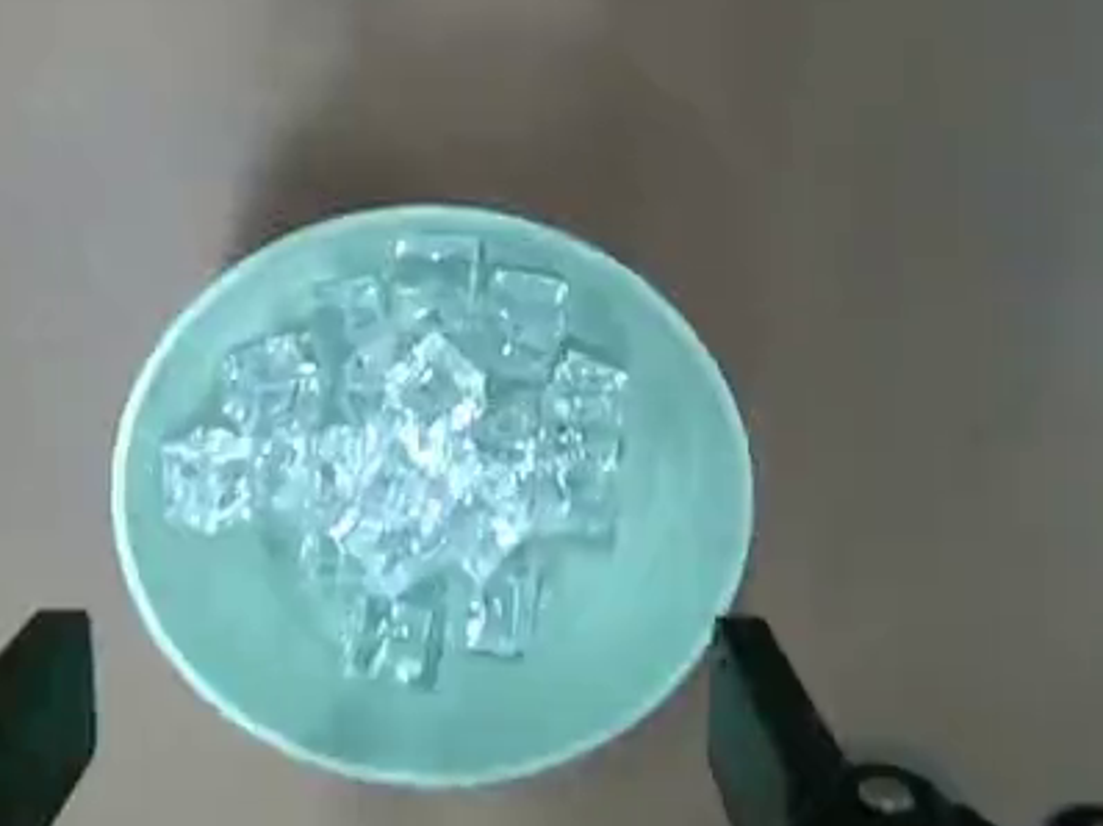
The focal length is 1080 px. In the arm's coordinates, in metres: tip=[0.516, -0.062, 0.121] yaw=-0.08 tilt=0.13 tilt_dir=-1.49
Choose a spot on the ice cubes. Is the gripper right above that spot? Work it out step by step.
Ice cubes: at (419, 461)
Going straight down, the gripper lands at: (427, 392)
Gap right in the image ≈ -0.002 m
Gap up in the image ≈ -0.017 m
Image right, in the arm's axes = (cos(yaw), sin(yaw)) = (cos(-0.08), sin(-0.08)) = (0.997, -0.080)
Image up, in the arm's axes = (-sin(yaw), cos(yaw)) = (0.080, 0.997)
Move = gap right × image right + gap up × image up = -0.002 × (0.997, -0.080) + (-0.017) × (0.080, 0.997) = (-0.003, -0.017) m
Target = tip + move = (0.516, -0.062) + (-0.003, -0.017) = (0.513, -0.079) m
Length of the move = √((-0.003)² + (-0.017)²) = 0.017 m
Lined up (within 0.02 m)? 0.017 < 0.02, so yes
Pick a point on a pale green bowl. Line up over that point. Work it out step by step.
Pale green bowl: at (425, 724)
Going straight down, the gripper lands at: (427, 392)
Gap right in the image ≈ -0.002 m
Gap up in the image ≈ -0.081 m
Image right, in the arm's axes = (cos(yaw), sin(yaw)) = (cos(-0.08), sin(-0.08)) = (0.997, -0.080)
Image up, in the arm's axes = (-sin(yaw), cos(yaw)) = (0.080, 0.997)
Move = gap right × image right + gap up × image up = -0.002 × (0.997, -0.080) + (-0.081) × (0.080, 0.997) = (-0.008, -0.081) m
Target = tip + move = (0.516, -0.062) + (-0.008, -0.081) = (0.508, -0.143) m
Length of the move = √((-0.008)² + (-0.081)²) = 0.081 m
Lined up already (within 0.02 m)? 0.081 ≥ 0.02, so no
